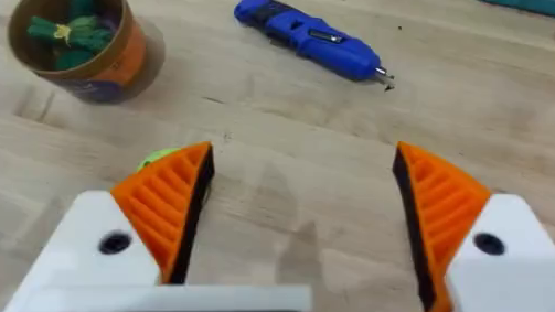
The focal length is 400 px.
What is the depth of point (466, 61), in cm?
51.2
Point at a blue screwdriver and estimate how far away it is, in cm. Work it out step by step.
Position in the image: (300, 31)
Edge pixels: (239, 2), (393, 77)
Size in pixels = √((393 − 239)² + (77 − 2)²) = 171 px
True size ≈ 21.9 cm
Distance from the camera = focal length × true size / size in pixels = 400 × 21.9 / 171 = 51.2 cm
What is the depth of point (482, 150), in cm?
49.1
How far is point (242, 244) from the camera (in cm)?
49.3
